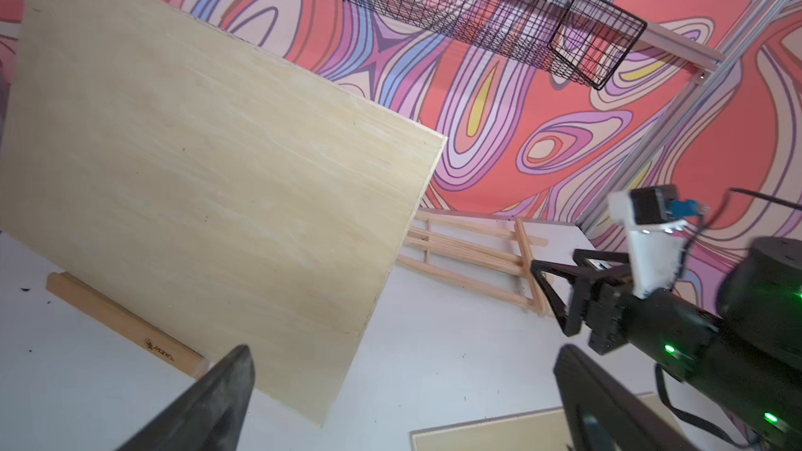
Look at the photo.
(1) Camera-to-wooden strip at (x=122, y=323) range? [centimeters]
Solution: 32.6
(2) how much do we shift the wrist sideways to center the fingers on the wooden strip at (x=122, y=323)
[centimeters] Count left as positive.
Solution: +29.7
